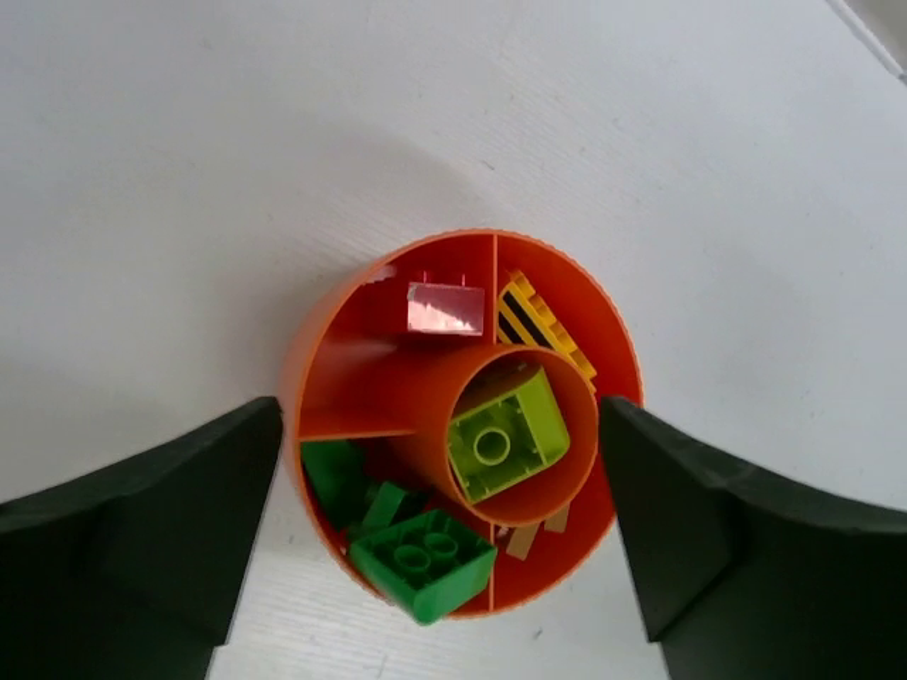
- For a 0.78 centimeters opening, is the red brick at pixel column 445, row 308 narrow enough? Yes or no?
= No
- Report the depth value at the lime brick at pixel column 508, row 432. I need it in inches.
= 7.7
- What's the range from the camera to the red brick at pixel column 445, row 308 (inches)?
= 8.0
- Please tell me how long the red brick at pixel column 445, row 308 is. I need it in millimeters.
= 29
